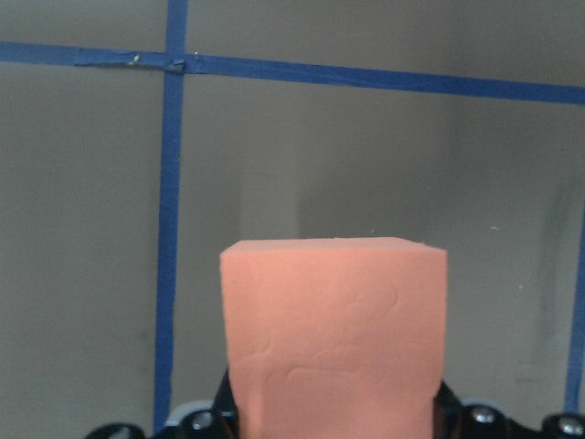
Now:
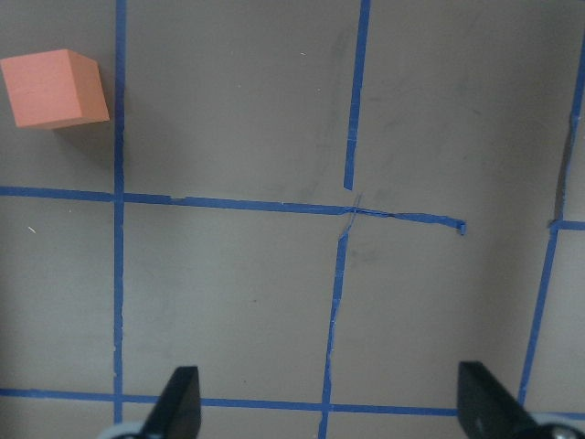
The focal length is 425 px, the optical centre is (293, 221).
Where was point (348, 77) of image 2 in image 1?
[571, 263]
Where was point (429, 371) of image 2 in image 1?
out of view
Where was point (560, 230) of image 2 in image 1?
out of view
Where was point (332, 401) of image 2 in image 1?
out of view
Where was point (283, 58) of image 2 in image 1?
[463, 236]
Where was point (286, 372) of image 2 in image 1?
out of view
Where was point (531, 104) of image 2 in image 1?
out of view
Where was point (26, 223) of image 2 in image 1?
out of view
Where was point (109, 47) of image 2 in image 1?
[148, 222]
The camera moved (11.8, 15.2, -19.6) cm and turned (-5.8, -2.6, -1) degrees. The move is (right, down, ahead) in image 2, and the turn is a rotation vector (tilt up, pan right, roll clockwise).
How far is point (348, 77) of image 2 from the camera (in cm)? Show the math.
In image 1: (571, 263)
Lens distortion: small
Corrected for the turn = (571, 263) rotated by (5.8, 2.6, 1) degrees = (597, 226)
Disparity in x = 597 - 348 = 249 px
Pixels from centre = 597 - 293 = 304 px
Depth = (focal length * move right - pixels from centre * move ahead) / disparity = (425 * 11.8 - 304 * (-19.6)) / 249 = (5015 - (-5958.4)) / 249 = 10973.4 / 249 = 44.1 cm
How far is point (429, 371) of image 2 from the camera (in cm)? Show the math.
In image 1: out of view, so can't triangulate
Estimated depth ≈ 50.6 cm
